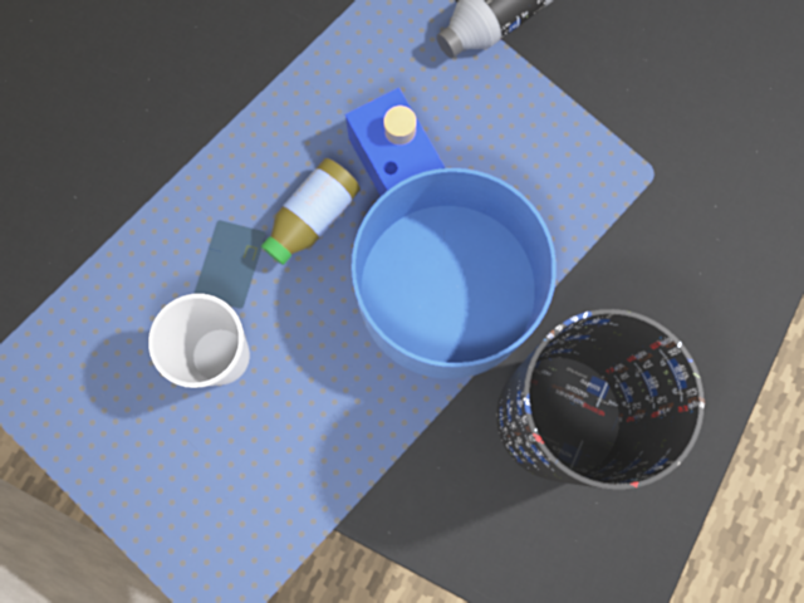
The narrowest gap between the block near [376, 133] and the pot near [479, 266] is 6 mm.
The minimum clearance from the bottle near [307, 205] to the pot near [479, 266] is 41 mm.
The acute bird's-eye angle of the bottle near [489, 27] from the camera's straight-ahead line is 51 deg.
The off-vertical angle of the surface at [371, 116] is 90 deg.
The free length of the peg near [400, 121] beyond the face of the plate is 24 mm.
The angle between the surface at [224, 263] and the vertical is 90 deg.
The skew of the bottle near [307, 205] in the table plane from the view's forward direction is 39 deg.
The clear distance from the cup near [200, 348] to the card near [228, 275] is 23 mm.
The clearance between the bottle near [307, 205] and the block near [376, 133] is 18 mm.
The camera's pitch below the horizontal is 79 deg.
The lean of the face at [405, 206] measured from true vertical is 1 deg.
